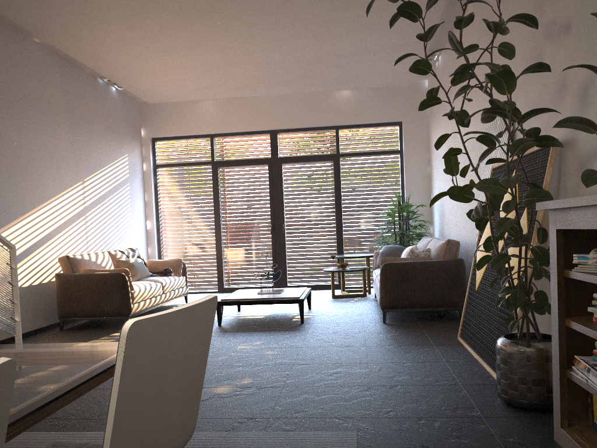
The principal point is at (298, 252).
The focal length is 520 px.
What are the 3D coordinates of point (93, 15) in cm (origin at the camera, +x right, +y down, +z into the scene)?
(-214, -247, 539)

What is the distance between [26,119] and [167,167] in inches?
139

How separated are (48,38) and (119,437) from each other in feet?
20.2

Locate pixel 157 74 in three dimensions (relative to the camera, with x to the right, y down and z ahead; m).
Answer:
(-2.03, -2.56, 7.44)

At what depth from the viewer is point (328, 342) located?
495 centimetres

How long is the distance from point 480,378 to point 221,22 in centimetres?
455

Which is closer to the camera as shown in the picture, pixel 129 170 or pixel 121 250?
pixel 121 250

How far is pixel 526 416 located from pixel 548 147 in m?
1.73

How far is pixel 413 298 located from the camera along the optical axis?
18.8ft

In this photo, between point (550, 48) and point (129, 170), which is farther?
point (129, 170)

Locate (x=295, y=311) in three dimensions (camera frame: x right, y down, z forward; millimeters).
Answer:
(-43, 794, 6978)

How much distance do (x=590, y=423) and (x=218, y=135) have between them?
8.04 meters

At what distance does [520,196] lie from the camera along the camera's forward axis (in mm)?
3781

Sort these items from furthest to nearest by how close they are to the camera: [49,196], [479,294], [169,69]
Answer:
[169,69] → [49,196] → [479,294]

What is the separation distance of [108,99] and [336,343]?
576 cm

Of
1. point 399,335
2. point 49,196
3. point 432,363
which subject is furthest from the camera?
point 49,196

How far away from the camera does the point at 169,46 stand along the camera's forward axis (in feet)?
20.9

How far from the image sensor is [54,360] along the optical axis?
5.24ft

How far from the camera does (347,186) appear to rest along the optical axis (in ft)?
30.4

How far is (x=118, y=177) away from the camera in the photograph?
332 inches

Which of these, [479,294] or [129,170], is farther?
[129,170]

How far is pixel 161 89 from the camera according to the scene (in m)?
8.21

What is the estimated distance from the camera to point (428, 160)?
8.92 m
